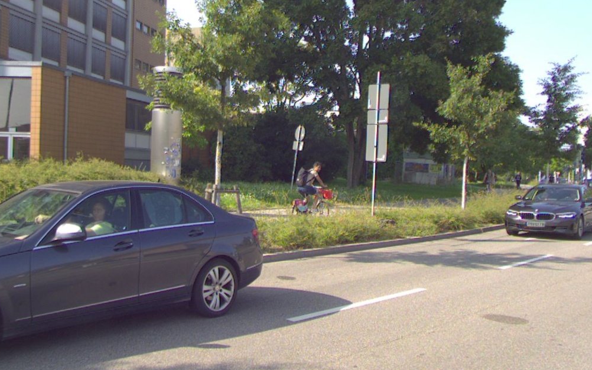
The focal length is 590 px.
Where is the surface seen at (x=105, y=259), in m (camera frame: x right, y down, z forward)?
(-1.72, 0.65, 5.12)

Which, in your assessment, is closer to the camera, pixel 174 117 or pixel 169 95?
pixel 169 95

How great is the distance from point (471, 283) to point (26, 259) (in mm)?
6510

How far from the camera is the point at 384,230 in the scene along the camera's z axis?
14.8 metres

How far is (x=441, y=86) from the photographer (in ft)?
92.9

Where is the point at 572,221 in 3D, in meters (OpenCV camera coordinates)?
(7.23, 0.92, 16.86)

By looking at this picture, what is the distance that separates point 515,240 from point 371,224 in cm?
408

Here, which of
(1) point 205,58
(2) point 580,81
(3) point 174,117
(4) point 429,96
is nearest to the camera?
(1) point 205,58

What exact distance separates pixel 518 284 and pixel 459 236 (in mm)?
7585

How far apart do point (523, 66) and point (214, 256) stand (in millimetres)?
29780

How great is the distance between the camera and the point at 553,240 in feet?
51.8

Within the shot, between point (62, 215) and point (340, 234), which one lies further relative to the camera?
point (340, 234)

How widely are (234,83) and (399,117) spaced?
64.5 feet

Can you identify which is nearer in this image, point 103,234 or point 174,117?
point 103,234

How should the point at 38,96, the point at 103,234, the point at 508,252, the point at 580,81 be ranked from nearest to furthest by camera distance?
1. the point at 103,234
2. the point at 508,252
3. the point at 38,96
4. the point at 580,81

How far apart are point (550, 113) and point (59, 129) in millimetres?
22085

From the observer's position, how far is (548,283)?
9259 mm

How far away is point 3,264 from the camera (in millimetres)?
4439

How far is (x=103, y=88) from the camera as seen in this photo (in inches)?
1001

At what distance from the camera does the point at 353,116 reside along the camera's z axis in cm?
3040

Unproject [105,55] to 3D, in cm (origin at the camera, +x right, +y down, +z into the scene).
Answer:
(-1639, -1072, 4864)

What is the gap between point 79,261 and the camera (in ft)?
16.0

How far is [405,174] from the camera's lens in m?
46.8
